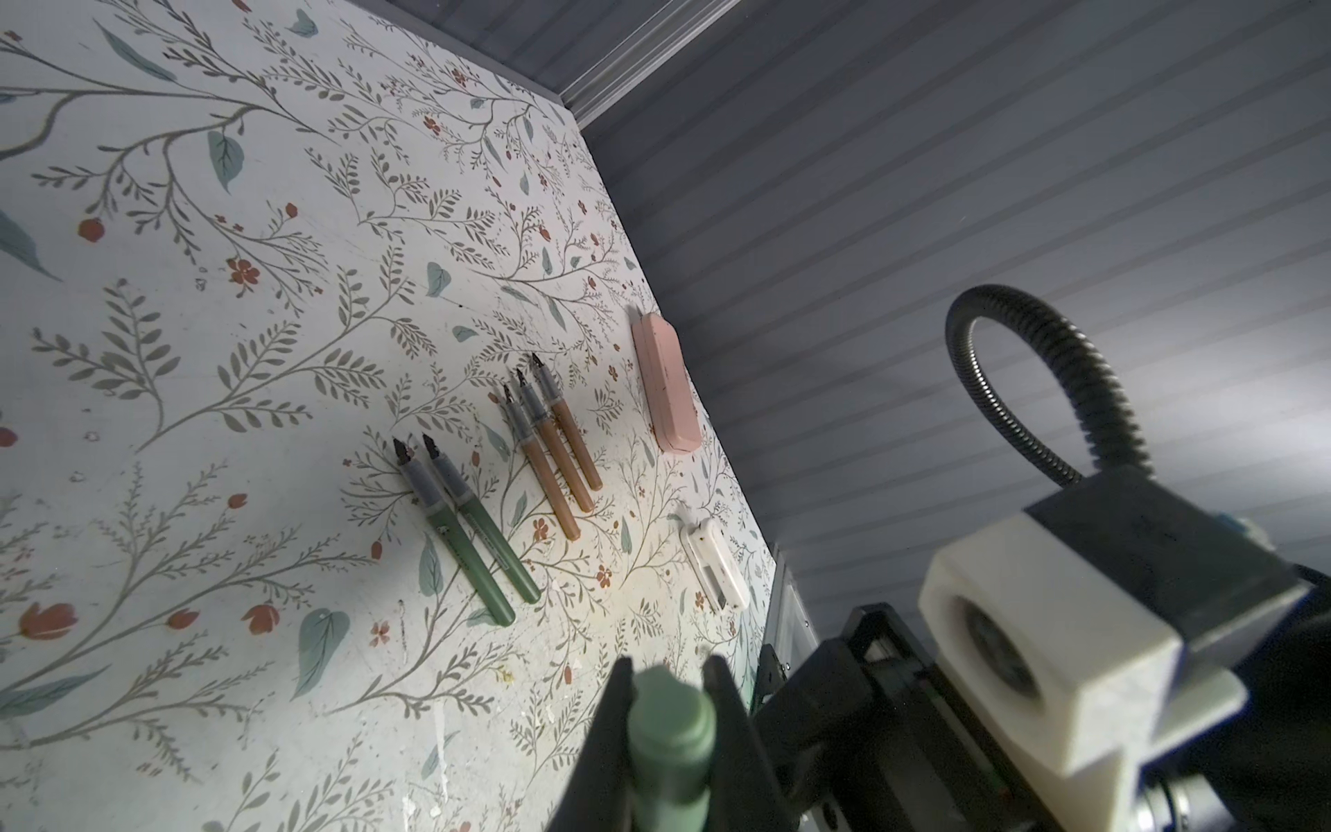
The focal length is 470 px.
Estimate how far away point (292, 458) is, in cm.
21.7
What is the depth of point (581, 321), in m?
0.481
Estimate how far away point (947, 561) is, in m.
0.089
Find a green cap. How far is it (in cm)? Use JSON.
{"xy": [670, 726], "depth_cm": 6.8}
